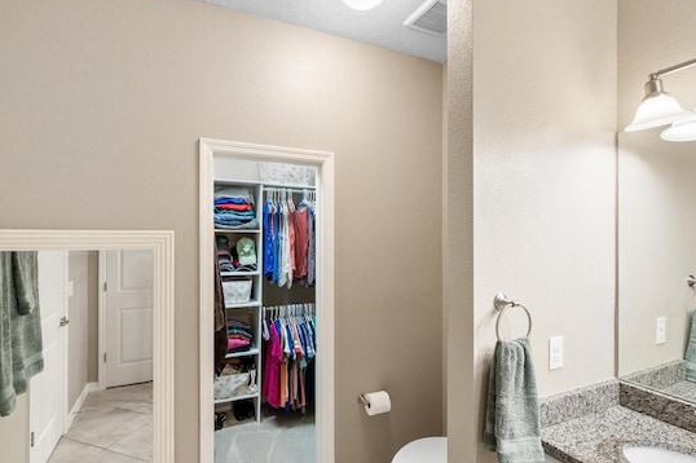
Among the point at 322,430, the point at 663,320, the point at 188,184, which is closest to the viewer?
the point at 663,320

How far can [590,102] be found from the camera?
148cm

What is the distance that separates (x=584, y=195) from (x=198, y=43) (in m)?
1.78

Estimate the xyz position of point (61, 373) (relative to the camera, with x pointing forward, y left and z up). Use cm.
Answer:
(162, 128, -63)

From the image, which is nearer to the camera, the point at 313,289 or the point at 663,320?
the point at 663,320

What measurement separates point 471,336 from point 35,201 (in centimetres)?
172

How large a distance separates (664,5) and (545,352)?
1286 millimetres

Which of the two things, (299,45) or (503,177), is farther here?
(299,45)

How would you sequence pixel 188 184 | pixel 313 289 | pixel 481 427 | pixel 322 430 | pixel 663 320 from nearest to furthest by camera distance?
pixel 481 427
pixel 663 320
pixel 188 184
pixel 322 430
pixel 313 289

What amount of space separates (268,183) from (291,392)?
5.55 ft

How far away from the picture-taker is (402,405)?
2.30 meters

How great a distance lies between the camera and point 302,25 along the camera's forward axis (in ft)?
6.70

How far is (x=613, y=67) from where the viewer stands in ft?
5.09

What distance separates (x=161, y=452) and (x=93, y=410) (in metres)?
0.39

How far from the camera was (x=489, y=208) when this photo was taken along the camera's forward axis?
4.04ft

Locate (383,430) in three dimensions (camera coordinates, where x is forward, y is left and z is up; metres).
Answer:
(2.24, -0.21, -1.18)

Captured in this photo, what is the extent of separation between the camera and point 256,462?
8.04 ft

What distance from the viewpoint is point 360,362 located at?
2.17m

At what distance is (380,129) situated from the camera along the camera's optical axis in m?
2.26

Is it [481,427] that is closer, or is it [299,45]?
[481,427]

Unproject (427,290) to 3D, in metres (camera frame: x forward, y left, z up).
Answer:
(2.40, -0.49, -0.37)

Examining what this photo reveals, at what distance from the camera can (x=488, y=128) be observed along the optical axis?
1233 millimetres

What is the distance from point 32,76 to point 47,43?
0.15 meters
